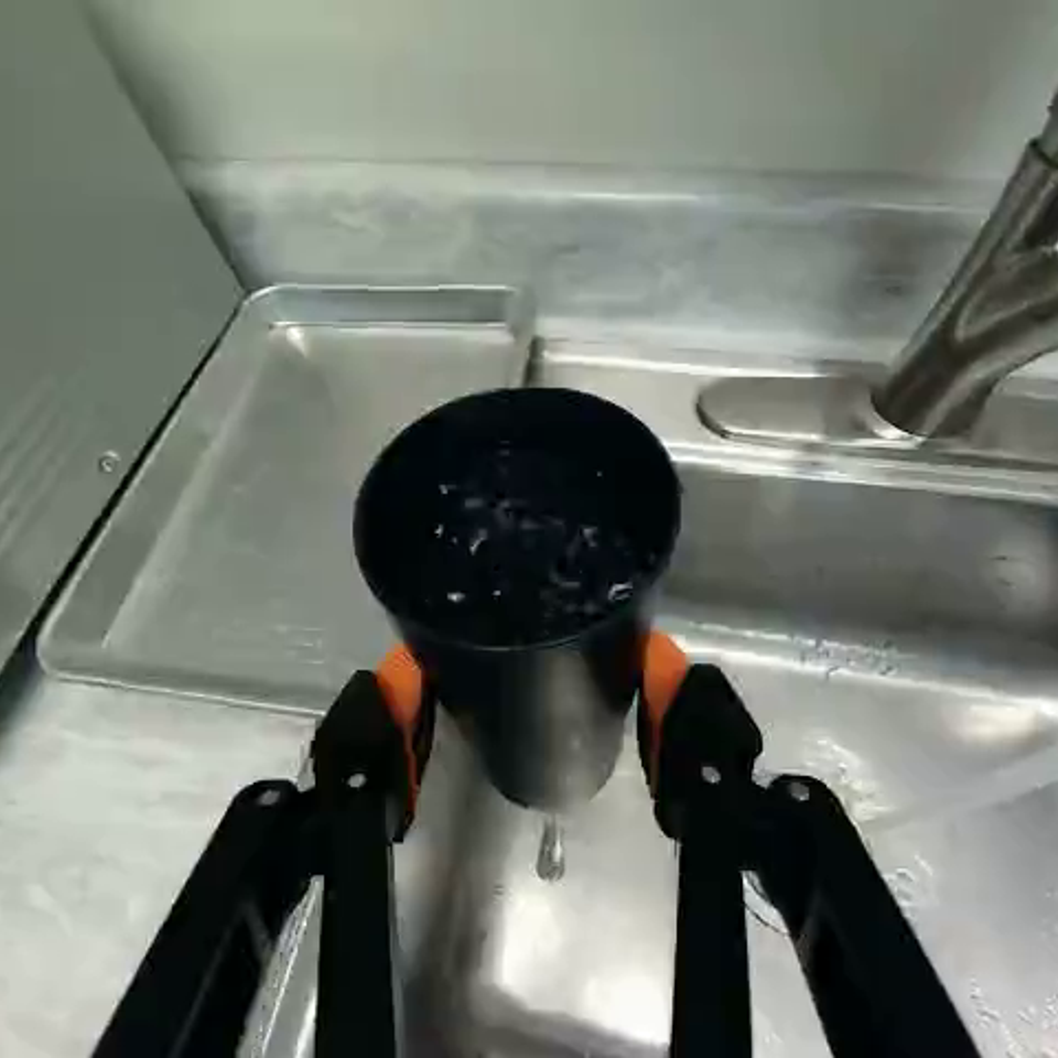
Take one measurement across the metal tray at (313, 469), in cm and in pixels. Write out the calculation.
Physical size ≈ 32.2 cm
Edges: (182, 688), (423, 287)
Size in pixels = √((423 − 182)² + (688 − 287)²) = 468 px
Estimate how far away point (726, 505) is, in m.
0.370
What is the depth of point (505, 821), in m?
0.429
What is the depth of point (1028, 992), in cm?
35.3
